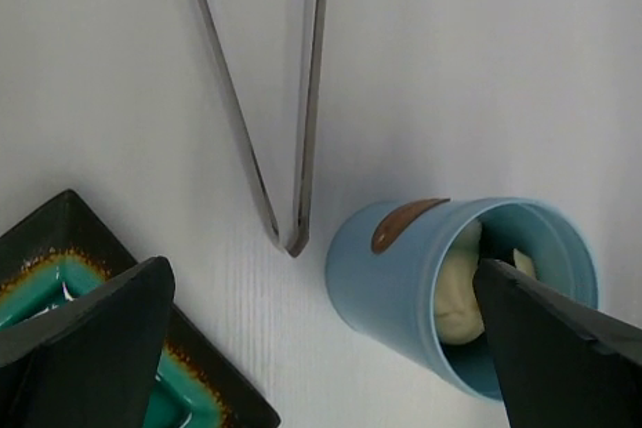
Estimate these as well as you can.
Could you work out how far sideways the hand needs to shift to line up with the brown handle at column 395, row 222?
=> That's 3.8 cm to the right.
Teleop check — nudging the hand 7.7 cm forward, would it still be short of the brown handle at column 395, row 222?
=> Yes
